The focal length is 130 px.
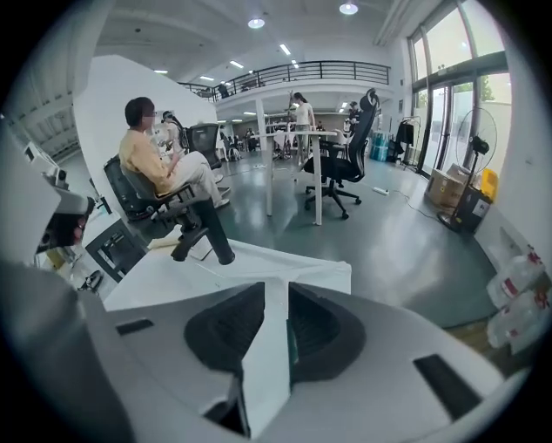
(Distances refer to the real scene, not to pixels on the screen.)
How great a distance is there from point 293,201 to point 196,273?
130.2 centimetres

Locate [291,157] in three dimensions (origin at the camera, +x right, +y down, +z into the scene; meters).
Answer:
(0.441, -1.853, 3.548)

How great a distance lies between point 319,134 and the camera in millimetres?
702

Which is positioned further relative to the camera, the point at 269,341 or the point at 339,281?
the point at 339,281

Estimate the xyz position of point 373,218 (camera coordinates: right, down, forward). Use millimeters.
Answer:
(965, -27, 1130)

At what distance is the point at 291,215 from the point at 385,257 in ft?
2.872

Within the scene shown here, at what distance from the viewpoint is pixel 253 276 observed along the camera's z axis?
11.35 inches

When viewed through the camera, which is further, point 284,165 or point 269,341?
point 284,165

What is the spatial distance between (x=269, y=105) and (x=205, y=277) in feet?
20.824

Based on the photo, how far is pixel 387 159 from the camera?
323.1 centimetres

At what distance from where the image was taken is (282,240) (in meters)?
1.025

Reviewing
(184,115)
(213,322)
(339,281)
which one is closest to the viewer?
(213,322)

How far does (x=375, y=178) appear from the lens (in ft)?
6.585

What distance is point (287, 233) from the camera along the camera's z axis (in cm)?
108.5

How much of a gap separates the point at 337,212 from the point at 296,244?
1.990 ft

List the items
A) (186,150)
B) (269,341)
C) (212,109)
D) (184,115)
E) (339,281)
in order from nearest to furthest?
(269,341) < (339,281) < (186,150) < (184,115) < (212,109)

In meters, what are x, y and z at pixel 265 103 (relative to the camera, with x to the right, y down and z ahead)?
(-0.413, -4.820, 4.251)

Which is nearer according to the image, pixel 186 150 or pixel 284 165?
pixel 186 150

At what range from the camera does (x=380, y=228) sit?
39.83 inches

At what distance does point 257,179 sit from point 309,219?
1424 millimetres

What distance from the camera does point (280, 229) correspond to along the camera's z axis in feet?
3.697

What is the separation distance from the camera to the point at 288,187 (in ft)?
5.966

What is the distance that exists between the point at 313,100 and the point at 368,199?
5220mm
